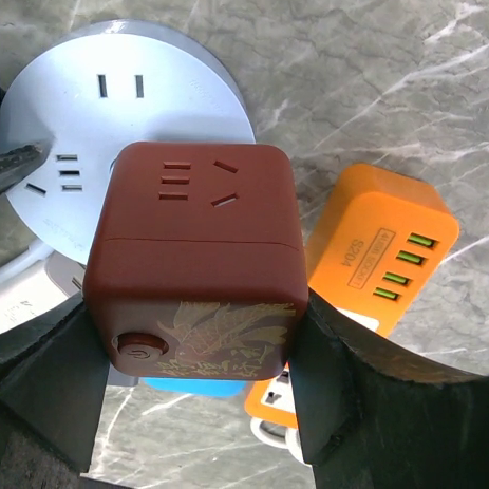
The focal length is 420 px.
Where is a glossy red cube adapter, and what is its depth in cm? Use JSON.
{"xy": [195, 282], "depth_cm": 9.9}
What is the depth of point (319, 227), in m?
0.203
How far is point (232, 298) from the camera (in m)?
0.099
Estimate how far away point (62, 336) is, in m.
0.097
